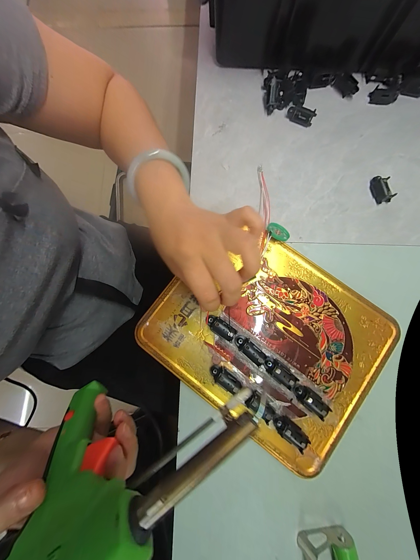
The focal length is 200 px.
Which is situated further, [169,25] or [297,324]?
[169,25]

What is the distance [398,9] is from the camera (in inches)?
8.26

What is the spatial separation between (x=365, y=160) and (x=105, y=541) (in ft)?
1.37

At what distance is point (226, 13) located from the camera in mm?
227

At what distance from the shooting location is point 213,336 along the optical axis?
0.701ft

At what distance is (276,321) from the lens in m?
0.21

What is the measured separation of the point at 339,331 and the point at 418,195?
210 mm

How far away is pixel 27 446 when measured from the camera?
18.3 centimetres

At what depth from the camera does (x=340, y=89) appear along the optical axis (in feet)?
0.91

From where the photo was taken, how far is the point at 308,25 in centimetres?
24.3

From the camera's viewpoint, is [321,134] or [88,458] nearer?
[88,458]

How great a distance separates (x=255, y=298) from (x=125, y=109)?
26.9 cm

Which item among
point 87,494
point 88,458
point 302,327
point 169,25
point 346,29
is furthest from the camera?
point 169,25

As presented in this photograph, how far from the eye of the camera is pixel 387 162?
0.26 m

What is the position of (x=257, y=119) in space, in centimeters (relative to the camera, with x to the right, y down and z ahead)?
(6.8, -22.6, 27.5)

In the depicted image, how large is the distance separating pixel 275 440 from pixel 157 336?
0.16m

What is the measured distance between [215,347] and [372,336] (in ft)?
0.56

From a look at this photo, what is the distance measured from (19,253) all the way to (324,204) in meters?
0.34

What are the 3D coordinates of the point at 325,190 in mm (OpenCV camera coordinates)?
(150, -117, 255)

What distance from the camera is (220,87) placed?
282mm

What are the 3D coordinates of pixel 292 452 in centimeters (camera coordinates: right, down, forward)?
(8.2, 17.2, 19.4)

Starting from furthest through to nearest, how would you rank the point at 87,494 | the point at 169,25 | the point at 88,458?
the point at 169,25, the point at 88,458, the point at 87,494

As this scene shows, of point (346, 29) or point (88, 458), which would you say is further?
point (346, 29)
